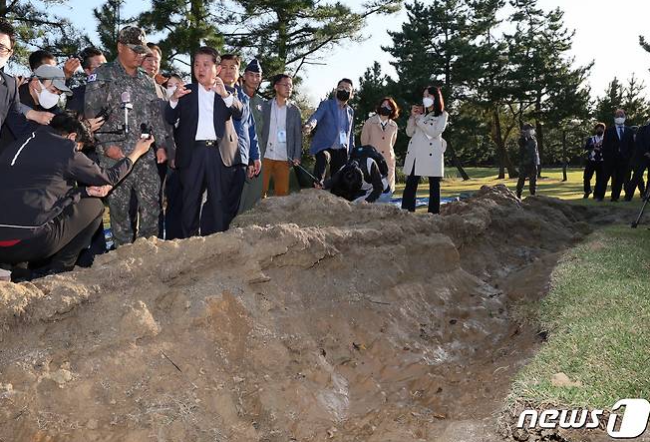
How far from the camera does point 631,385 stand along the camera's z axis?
276 centimetres

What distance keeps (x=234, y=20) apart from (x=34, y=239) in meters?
14.7

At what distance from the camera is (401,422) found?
2.86m

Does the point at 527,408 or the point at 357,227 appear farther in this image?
the point at 357,227

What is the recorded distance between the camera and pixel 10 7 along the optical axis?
13420 millimetres

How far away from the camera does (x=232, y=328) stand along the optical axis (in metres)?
3.11

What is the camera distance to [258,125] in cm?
636

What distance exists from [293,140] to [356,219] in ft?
6.57

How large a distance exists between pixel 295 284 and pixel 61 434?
65.0 inches

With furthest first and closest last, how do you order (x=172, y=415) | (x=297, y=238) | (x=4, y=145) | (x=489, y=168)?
(x=489, y=168) > (x=4, y=145) > (x=297, y=238) > (x=172, y=415)

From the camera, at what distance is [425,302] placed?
4.26 meters

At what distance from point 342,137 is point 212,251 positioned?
151 inches

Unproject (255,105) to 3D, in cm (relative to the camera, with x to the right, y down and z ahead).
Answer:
(-78, -130, 629)

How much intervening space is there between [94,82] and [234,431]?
3064 mm

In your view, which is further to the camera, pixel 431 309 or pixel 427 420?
pixel 431 309

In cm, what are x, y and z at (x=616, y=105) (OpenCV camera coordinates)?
(1876, -744, 3597)

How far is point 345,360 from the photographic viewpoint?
3.30 m

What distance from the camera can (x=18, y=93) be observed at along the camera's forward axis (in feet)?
14.4

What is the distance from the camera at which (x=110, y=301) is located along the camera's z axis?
2873mm

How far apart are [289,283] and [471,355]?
1.29 metres

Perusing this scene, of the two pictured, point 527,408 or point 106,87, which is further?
point 106,87

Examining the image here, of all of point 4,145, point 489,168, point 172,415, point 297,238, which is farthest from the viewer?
point 489,168

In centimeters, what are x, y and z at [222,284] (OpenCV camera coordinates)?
(-59, 37, 325)
